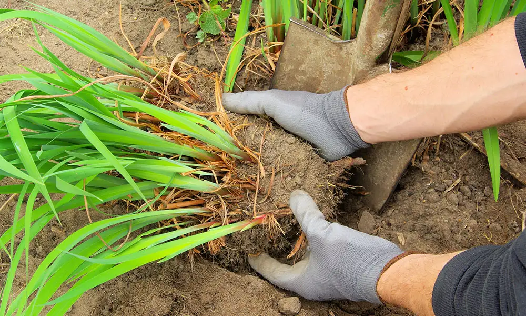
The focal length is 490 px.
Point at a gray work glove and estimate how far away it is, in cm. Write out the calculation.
Location: (330, 258)
Opposite edges: (249, 257), (401, 256)
Apparent size = √((401 - 249)² + (257 - 256)²) = 152 px
True size ≈ 20.5 cm
Distance = focal length · true size / apparent size = 490 · 20.5 / 152 = 66.1 cm
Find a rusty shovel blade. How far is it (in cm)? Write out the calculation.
Location: (334, 75)
Opposite edges: (295, 18), (396, 185)
Apparent size = √((396 - 295)² + (185 - 18)²) = 195 px
True size ≈ 28.9 cm
Distance = focal length · true size / apparent size = 490 · 28.9 / 195 = 72.6 cm
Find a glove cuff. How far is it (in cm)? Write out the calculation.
Location: (343, 119)
Opposite edges: (331, 92), (356, 148)
Apparent size = √((356 - 331)² + (148 - 92)²) = 61 px
True size ≈ 8.6 cm
Distance = focal length · true size / apparent size = 490 · 8.6 / 61 = 69.1 cm
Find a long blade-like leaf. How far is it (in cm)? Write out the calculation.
Location: (493, 157)
Opposite edges: (489, 127), (497, 198)
Apparent size = √((497 - 489)² + (198 - 127)²) = 71 px
True size ≈ 9.5 cm
Distance = focal length · true size / apparent size = 490 · 9.5 / 71 = 65.6 cm
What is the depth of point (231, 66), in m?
0.747
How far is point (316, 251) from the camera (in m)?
0.679
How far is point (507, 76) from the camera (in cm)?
57.9
